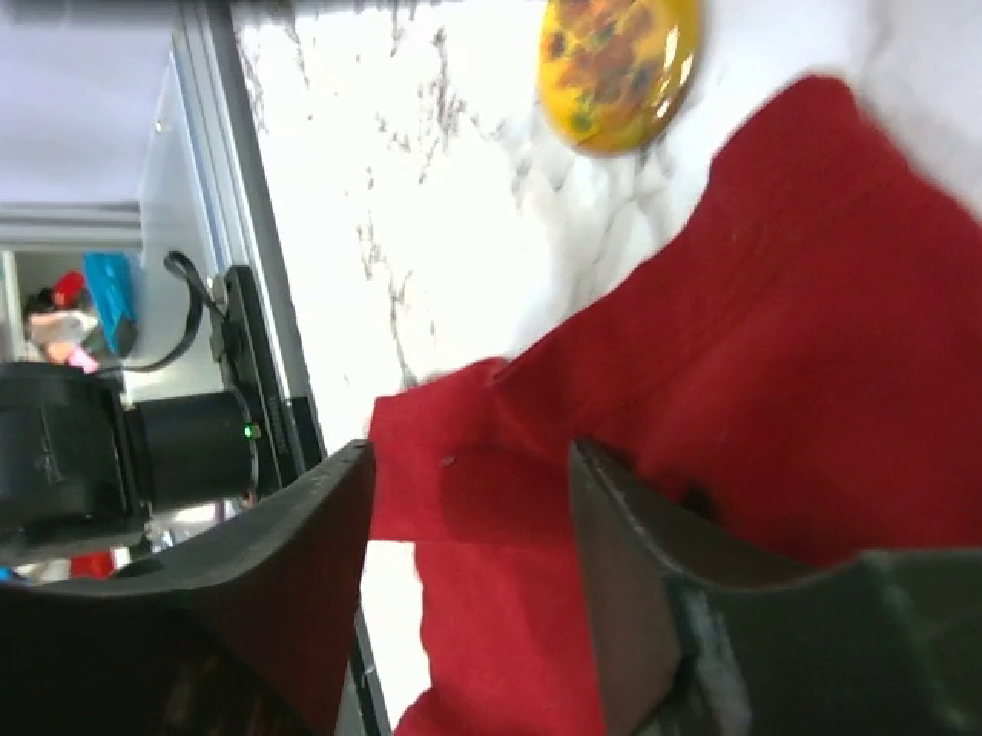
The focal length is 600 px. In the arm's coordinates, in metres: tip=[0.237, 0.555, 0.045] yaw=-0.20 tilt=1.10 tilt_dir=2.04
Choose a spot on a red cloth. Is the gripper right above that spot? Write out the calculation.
Red cloth: pixel (786, 361)
Where the gripper would land: (520, 441)
Gap right in the image ≈ 0.069 m
Gap up in the image ≈ 0.025 m
Image right, in the arm's axes = (cos(yaw), sin(yaw)) = (cos(-0.20), sin(-0.20)) = (0.980, -0.199)
Image up, in the arm's axes = (-sin(yaw), cos(yaw)) = (0.199, 0.980)
Move = gap right · image right + gap up · image up = 0.069 · (0.980, -0.199) + 0.025 · (0.199, 0.980) = (0.073, 0.011) m
Goal = tip + move = (0.237, 0.555) + (0.073, 0.011) = (0.310, 0.566) m
Distance to move = √(0.073² + 0.011²) = 0.074 m
Lined up (within 0.02 m)? 0.074 ≥ 0.02, so no
